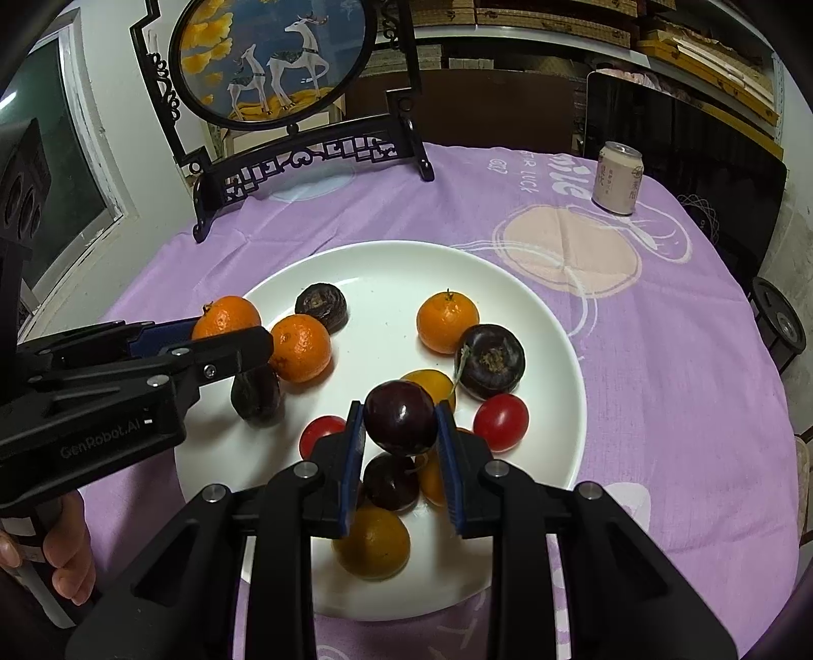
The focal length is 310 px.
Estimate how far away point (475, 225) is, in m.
0.318
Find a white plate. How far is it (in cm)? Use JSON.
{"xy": [549, 325], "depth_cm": 17.9}
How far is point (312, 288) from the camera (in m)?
0.231
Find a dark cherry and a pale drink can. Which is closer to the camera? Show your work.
Dark cherry: at (402, 417), depth ≈ 10.7 cm
Pale drink can: at (618, 178), depth ≈ 28.5 cm
Comparison: 10.7 < 28.5
Answer: dark cherry
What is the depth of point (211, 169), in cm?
39.0
